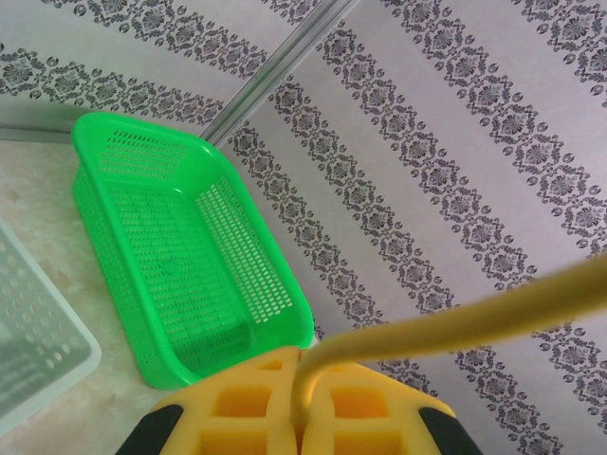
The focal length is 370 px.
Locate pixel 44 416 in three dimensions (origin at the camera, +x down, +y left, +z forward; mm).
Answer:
(165, 225, 328)

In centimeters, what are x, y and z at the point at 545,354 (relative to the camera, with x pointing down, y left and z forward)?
(20.4, -40.9, 60.6)

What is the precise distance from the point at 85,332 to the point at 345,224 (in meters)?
0.505

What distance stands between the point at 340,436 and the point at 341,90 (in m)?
0.701

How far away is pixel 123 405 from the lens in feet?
1.255

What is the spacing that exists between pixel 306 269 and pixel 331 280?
0.186 ft

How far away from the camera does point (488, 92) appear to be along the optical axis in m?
0.587

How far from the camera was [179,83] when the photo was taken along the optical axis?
63.0 cm

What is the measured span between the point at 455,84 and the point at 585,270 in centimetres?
66.6

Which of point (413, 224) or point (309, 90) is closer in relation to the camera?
point (413, 224)

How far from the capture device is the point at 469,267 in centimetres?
63.9

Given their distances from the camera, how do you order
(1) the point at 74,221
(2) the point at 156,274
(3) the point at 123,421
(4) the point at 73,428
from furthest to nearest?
1. (2) the point at 156,274
2. (1) the point at 74,221
3. (3) the point at 123,421
4. (4) the point at 73,428

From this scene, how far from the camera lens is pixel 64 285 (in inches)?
16.07

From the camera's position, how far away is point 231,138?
0.813 m

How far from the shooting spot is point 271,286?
1.881 feet

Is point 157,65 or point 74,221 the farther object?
point 157,65

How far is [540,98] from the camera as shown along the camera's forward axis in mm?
558
